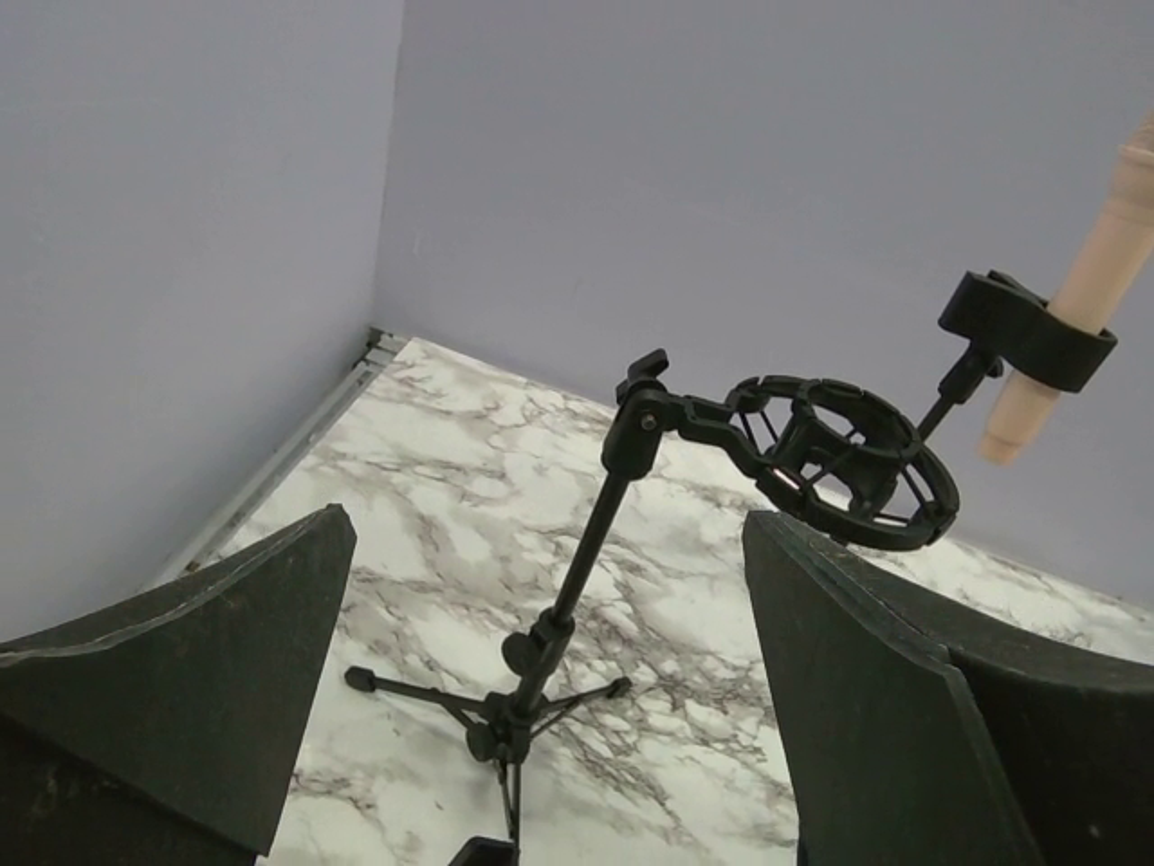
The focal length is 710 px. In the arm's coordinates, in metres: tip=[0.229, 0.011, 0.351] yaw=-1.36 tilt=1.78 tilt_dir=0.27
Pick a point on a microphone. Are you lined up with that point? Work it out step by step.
Microphone: at (1120, 242)
Going straight down, the gripper lands: below the picture
Offset right in the picture ~ 0.322 m
Offset up in the picture ~ 0.288 m
Picture right, in the arm's axes = (cos(yaw), sin(yaw)) = (cos(-1.36), sin(-1.36)) = (0.209, -0.978)
Picture up, in the arm's axes = (-sin(yaw), cos(yaw)) = (0.978, 0.209)
Move = offset right * picture right + offset up * picture up = 0.322 * (0.209, -0.978) + 0.288 * (0.978, 0.209) = (0.349, -0.255) m
Goal = tip + move = (0.229, 0.011) + (0.349, -0.255) = (0.578, -0.244) m
Distance to move = sqrt(0.349**2 + (-0.255)**2) = 0.432 m
Lined up (within 0.02 m)? 0.432 >= 0.02, so no
